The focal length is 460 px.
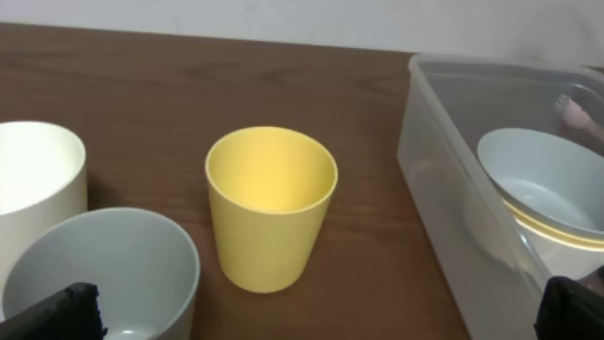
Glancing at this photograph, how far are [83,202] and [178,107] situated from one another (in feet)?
0.66

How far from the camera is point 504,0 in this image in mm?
582

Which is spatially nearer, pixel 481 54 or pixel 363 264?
pixel 363 264

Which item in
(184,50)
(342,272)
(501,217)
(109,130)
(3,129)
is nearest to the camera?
(501,217)

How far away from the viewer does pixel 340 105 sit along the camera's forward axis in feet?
1.61

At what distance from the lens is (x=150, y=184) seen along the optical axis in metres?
0.36

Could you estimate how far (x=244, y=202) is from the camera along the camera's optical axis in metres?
0.31

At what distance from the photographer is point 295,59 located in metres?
0.57

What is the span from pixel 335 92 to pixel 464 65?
171mm

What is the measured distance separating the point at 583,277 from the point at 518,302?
0.15 m

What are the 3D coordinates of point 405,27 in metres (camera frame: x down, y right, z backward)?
(-0.190, 0.138, -0.597)

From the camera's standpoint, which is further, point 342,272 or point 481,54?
point 481,54

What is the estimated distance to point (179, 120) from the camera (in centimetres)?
43.4

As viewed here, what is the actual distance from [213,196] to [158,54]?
34.4 cm

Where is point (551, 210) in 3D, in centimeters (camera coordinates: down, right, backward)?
(3.2, 19.6, -35.8)

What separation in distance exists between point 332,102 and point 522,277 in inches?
12.49

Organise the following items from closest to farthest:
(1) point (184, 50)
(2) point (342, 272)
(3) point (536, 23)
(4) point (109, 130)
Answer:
(2) point (342, 272) → (4) point (109, 130) → (1) point (184, 50) → (3) point (536, 23)

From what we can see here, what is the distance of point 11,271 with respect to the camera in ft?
0.62

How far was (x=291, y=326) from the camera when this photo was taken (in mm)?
282

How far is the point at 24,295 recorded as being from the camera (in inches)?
7.74

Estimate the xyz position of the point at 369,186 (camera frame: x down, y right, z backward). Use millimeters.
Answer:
(14, 57, -392)

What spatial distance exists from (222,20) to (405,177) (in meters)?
0.33

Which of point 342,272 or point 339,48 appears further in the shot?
point 339,48
